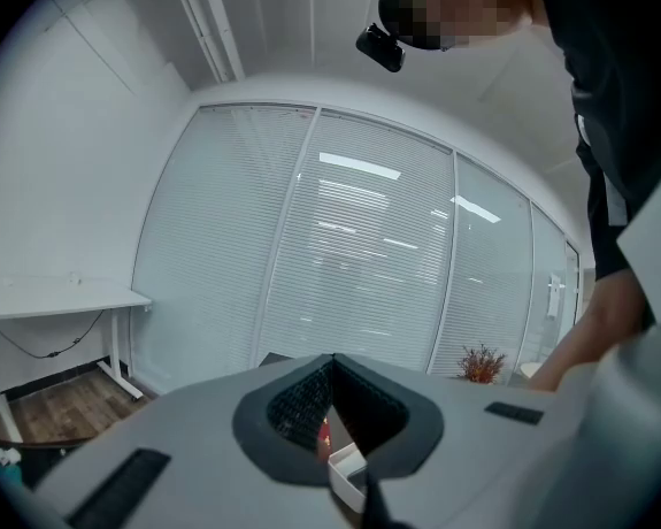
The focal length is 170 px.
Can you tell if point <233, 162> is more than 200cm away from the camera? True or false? false
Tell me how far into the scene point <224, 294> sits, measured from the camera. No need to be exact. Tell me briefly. It's roughly 91cm from the lens.
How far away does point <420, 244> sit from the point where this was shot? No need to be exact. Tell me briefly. 100cm, roughly.
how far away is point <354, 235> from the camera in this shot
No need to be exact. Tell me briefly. Estimated at 98cm.
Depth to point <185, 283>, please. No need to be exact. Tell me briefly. Somewhere near 89cm.
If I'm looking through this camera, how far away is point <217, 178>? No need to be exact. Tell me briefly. The camera is 95cm from point <217, 178>.
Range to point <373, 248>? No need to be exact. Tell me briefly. It's 98cm away.
